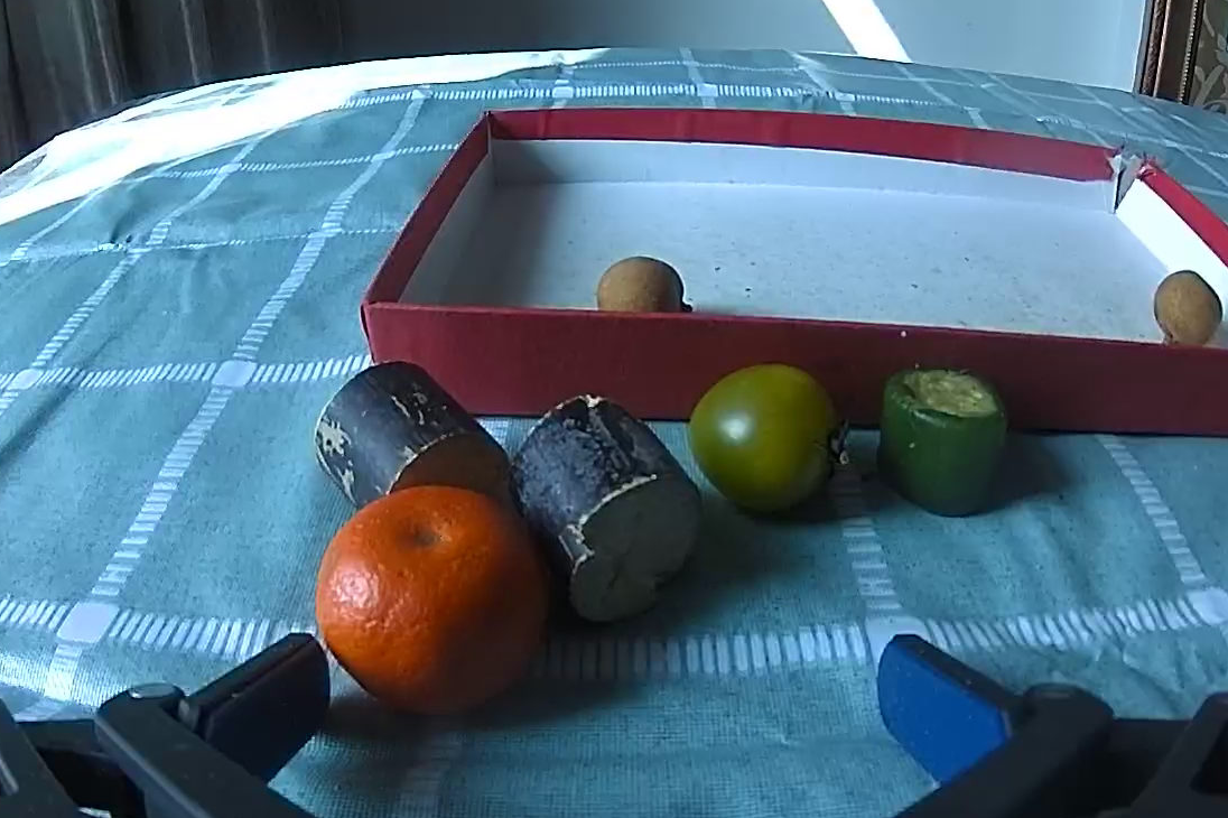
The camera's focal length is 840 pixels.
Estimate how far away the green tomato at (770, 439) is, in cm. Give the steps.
Real span ≈ 3.4 cm
Edges: (722, 378), (813, 493)
Span in pixels = √((813 - 722)² + (493 - 378)²) = 147 px
Depth = focal length × real span / span in pixels = 840 × 3.4 / 147 = 19.4 cm
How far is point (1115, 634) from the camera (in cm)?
16.0
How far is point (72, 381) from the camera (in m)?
0.246
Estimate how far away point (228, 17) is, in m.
1.013
